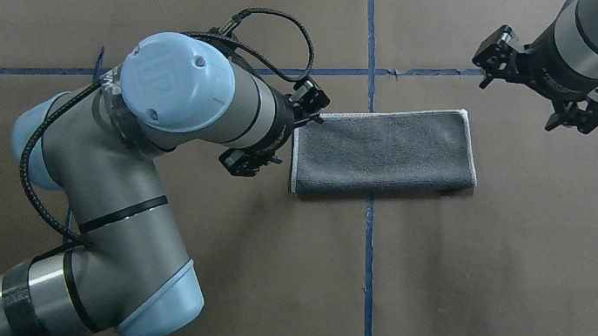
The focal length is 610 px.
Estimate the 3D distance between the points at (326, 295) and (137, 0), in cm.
53.8
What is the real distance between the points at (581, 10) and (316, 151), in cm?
44.4
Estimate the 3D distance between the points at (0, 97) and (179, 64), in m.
0.57
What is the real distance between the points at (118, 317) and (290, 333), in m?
0.30
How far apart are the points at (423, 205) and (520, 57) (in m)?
0.28
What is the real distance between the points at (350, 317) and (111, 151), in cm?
39.0
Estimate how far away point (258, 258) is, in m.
0.80
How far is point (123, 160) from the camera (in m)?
0.51
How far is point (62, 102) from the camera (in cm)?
50.4
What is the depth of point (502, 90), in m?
0.89
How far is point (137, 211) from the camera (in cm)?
50.5
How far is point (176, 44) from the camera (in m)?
0.47
